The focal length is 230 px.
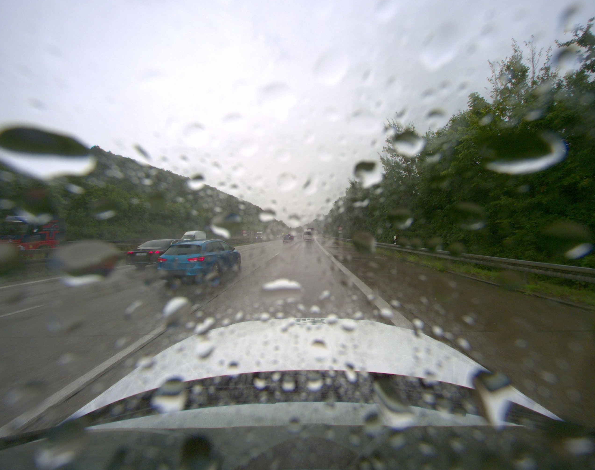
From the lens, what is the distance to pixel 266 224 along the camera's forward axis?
151ft

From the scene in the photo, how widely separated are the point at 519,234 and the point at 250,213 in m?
40.0

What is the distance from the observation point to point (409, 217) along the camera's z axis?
2190 cm

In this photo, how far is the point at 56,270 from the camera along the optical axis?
10191mm

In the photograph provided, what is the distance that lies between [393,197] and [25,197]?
4825 cm

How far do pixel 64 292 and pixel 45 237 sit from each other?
21.6 metres

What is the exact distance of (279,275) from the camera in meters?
8.34

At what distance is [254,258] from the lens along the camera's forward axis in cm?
4541

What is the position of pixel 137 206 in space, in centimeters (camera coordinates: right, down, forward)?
(-3598, -641, 5174)

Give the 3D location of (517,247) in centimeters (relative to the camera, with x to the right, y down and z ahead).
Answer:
(992, 54, 997)

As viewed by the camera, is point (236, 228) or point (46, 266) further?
point (236, 228)

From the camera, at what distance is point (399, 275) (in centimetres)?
771

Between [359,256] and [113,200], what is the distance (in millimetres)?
48476

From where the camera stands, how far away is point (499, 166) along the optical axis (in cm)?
1235

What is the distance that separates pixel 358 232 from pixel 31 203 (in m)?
48.8

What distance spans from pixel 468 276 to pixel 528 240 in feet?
17.3

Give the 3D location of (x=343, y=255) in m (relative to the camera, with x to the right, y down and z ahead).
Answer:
(9.02, 4.03, 44.00)

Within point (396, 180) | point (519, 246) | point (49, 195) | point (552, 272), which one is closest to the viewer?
point (552, 272)

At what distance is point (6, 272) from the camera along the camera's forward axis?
9412 mm

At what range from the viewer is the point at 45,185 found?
3353 centimetres

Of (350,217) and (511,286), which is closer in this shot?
(511,286)

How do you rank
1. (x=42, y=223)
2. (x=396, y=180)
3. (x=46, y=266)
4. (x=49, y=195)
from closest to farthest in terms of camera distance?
(x=46, y=266)
(x=396, y=180)
(x=42, y=223)
(x=49, y=195)

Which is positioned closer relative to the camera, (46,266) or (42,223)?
(46,266)
